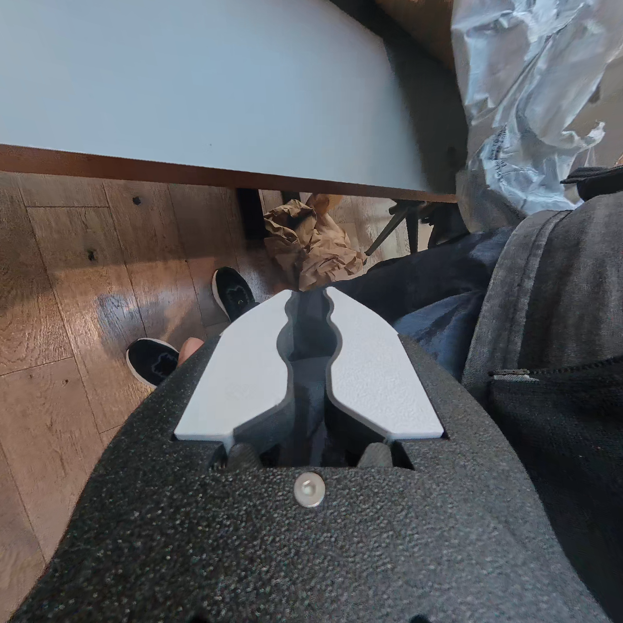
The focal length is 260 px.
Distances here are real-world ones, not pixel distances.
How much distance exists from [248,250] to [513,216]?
2.699 feet

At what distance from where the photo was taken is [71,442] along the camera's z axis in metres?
0.68

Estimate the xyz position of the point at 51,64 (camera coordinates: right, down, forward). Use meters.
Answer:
(-0.145, -0.137, 0.145)

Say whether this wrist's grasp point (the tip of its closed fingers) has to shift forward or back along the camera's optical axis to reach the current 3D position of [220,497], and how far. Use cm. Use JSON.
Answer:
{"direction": "back", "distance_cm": 9.6}

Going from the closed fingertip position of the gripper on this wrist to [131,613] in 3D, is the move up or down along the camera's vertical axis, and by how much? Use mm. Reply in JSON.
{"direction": "down", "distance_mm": 52}

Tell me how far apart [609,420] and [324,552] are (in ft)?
0.60

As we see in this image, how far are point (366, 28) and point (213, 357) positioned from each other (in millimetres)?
420

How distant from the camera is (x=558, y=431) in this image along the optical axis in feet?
0.49

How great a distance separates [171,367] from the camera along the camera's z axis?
74.7 centimetres

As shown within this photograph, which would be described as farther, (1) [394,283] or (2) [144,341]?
(2) [144,341]

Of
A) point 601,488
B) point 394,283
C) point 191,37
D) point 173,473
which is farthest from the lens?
point 394,283

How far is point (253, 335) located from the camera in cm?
9.4

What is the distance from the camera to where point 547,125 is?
0.923ft

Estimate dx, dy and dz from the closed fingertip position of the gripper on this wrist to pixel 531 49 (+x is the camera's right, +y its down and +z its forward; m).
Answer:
(0.214, -0.245, 0.110)

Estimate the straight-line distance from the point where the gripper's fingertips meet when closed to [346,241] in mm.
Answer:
1114

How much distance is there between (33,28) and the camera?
0.14 meters

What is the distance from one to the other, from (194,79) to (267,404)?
0.24m

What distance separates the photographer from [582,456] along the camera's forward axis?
0.460ft

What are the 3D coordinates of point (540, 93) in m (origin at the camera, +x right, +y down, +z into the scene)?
(0.241, -0.229, 0.275)

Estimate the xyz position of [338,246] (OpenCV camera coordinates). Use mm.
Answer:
(113, -270, 1081)

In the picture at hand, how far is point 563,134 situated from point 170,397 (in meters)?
0.44

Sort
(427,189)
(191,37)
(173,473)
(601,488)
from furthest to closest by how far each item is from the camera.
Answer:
1. (427,189)
2. (191,37)
3. (601,488)
4. (173,473)

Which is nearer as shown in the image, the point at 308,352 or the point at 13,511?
the point at 308,352

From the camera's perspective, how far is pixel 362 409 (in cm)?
6.9

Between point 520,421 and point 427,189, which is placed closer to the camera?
point 520,421

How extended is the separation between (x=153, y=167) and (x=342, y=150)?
186 mm

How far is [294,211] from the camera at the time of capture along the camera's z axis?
39.50 inches
